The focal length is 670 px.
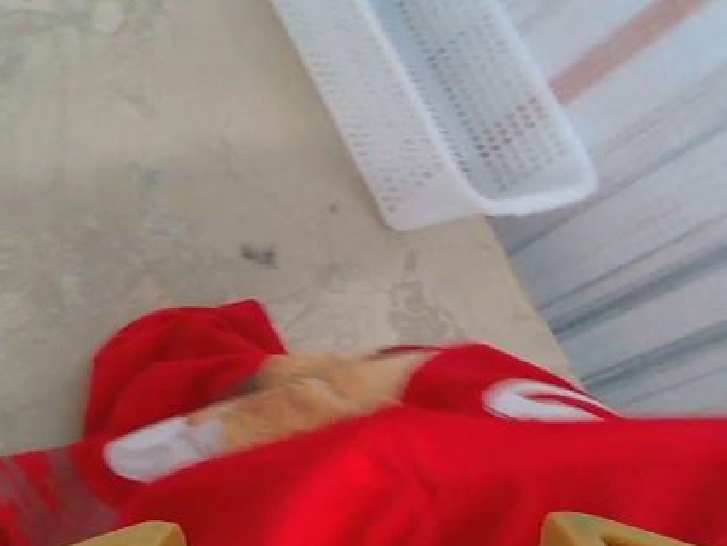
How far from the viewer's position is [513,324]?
0.653 m

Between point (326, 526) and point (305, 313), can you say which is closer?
point (326, 526)

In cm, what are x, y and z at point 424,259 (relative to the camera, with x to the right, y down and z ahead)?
(5.5, -1.2, 60.4)

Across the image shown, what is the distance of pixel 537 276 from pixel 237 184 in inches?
16.26

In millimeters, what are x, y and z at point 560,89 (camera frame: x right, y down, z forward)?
(207, -192, 707)

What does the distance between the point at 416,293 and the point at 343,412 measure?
0.357 metres

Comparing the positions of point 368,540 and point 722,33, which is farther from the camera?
point 722,33

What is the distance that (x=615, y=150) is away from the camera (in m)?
0.690

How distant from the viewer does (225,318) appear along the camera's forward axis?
0.381 meters

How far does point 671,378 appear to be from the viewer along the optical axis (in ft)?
2.317

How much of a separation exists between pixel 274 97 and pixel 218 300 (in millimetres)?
214

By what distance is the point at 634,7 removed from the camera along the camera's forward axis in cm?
65.1

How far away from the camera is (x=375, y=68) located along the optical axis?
0.521 m

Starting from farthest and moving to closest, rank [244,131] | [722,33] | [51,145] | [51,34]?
[722,33] > [244,131] > [51,34] > [51,145]

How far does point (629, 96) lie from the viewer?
67.1 cm

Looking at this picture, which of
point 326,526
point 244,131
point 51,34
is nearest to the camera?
point 326,526

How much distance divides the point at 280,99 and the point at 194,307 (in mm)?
231

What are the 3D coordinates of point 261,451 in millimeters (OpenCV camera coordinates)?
(-27, 48, 176)

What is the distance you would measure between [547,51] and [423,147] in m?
0.286

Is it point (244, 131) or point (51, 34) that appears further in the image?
point (244, 131)

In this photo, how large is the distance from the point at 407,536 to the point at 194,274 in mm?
286

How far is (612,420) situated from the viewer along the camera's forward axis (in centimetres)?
17.3

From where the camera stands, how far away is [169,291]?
1.333ft
